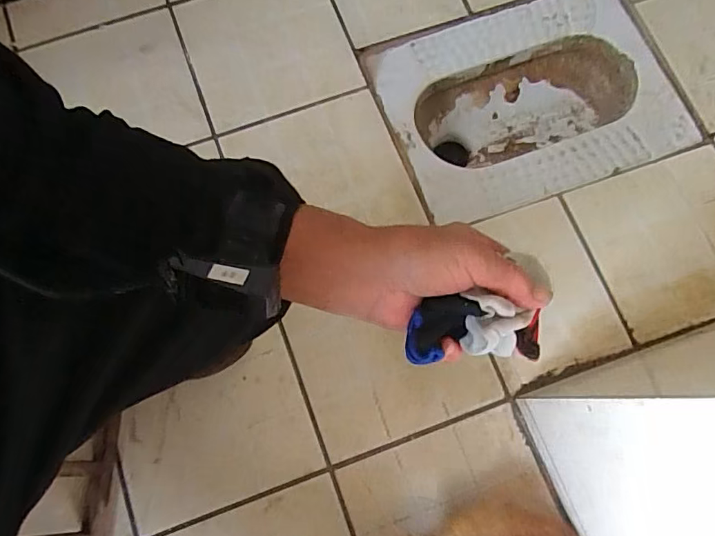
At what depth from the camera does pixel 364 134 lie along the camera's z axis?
930 mm

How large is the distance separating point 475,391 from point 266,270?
591mm

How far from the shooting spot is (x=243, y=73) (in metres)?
0.959

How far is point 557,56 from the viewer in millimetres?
1060

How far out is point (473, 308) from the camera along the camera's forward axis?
335mm

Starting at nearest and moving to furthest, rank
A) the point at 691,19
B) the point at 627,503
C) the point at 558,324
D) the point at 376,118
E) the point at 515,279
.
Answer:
1. the point at 515,279
2. the point at 627,503
3. the point at 558,324
4. the point at 376,118
5. the point at 691,19

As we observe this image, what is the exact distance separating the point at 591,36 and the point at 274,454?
0.983 m

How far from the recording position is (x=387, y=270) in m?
0.326

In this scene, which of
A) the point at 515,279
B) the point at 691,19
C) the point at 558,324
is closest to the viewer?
the point at 515,279

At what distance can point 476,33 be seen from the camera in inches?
40.37

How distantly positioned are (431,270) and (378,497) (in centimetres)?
55.5

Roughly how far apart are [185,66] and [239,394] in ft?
2.066

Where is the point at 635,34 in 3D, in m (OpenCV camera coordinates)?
(0.552, -0.465, 1.031)

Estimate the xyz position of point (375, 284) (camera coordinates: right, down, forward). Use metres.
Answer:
(0.011, 0.011, 0.332)

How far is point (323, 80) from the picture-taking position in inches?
37.63

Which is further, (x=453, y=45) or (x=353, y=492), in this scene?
(x=453, y=45)

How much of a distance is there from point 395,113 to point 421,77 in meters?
0.084

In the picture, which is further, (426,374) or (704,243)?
(704,243)

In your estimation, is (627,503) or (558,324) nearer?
(627,503)

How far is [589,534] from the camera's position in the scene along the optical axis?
0.724m

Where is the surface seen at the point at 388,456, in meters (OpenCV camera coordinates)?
(0.047, 0.298, 0.774)

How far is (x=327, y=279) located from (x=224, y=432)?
54.4 cm

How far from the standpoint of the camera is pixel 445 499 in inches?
29.59
